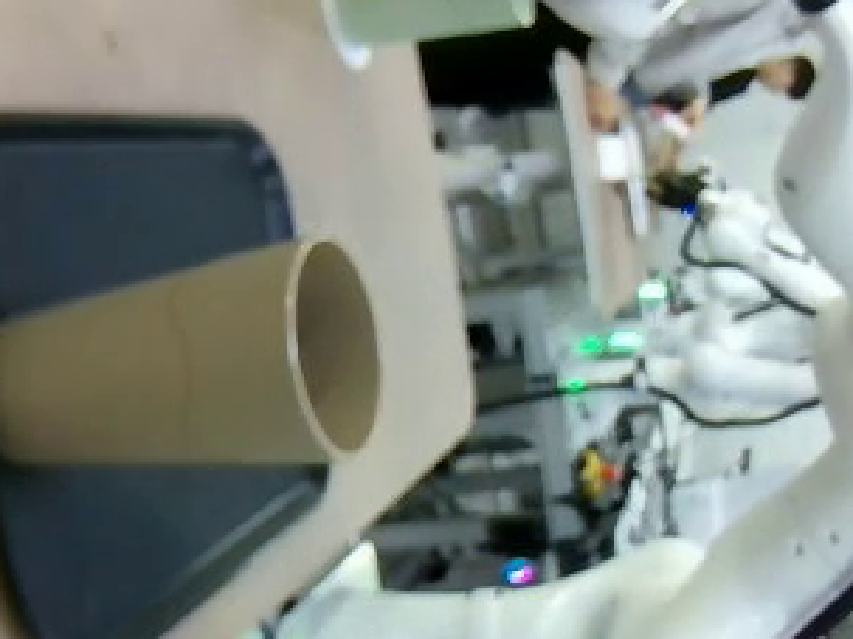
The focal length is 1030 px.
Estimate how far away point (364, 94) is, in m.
0.883
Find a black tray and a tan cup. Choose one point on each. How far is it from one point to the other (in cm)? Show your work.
Black tray: pixel (52, 206), depth ≈ 47.7 cm
Tan cup: pixel (240, 358), depth ≈ 35.1 cm
Offset in the image plane ≈ 13.4 cm
Depth offset = 47.7 − 35.1 = 12.6 cm
Total distance = √(offset in the image plane² + depth offset²) = √(13.4² + 12.6²) = 18.4 cm
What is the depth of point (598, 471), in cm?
229.6
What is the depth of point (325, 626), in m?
1.008
